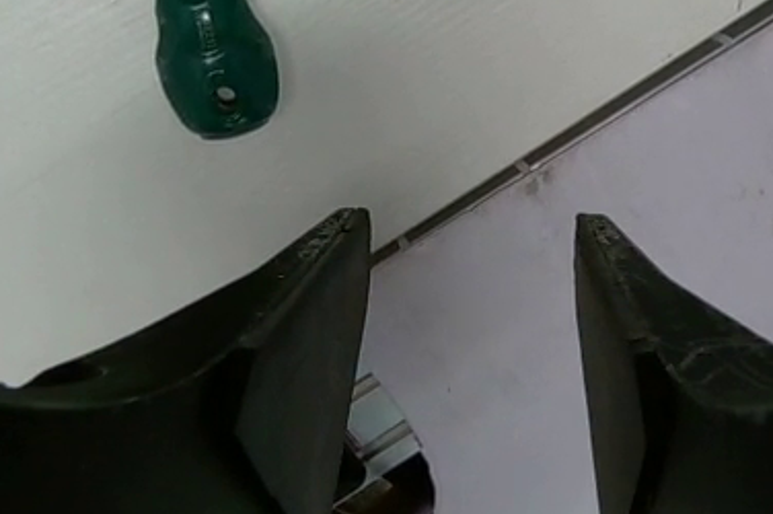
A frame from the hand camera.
> Should a person facing the camera turn right to look at the handle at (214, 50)?
yes
> If you push the handle toward the centre of the photo, on which side of it are you, right or left?
left
